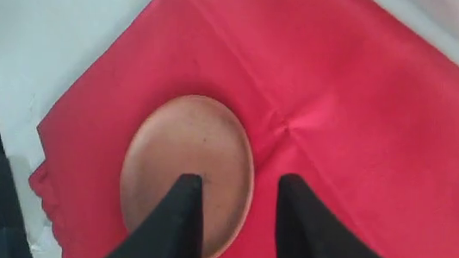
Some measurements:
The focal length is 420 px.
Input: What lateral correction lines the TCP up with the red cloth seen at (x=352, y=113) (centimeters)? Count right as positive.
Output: +8.7
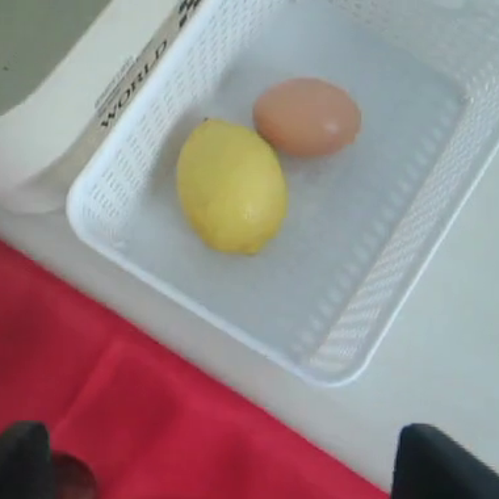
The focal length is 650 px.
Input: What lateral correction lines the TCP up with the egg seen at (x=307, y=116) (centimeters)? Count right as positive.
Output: +4.6
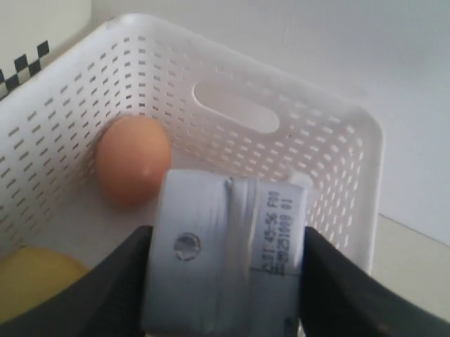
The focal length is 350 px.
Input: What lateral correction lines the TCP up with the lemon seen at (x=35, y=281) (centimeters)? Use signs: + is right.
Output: -7.1
